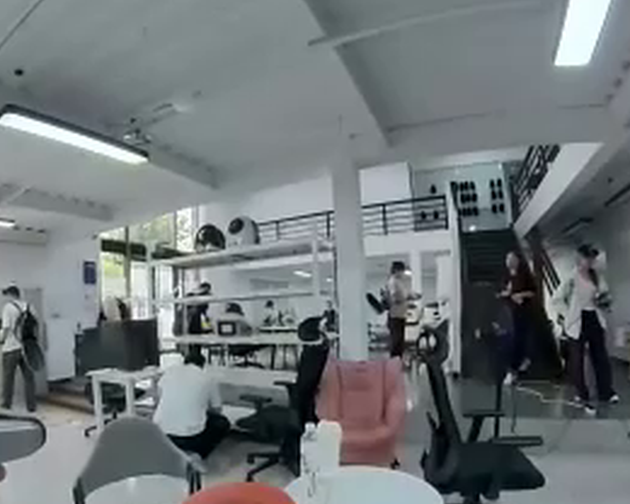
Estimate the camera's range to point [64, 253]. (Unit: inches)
191.0 inches

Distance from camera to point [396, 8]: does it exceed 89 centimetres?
Yes

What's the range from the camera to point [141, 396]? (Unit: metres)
3.427 metres

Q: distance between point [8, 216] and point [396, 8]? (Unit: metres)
4.963 metres

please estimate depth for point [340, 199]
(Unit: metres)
3.522 metres

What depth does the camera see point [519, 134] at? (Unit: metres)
3.058 metres

